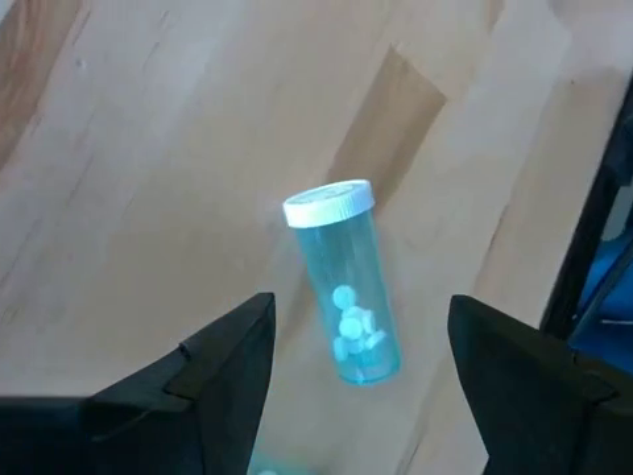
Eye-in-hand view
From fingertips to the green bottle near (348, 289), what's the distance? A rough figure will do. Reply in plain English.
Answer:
The separation between the fingertips and the green bottle near (348, 289) measures 4 cm.
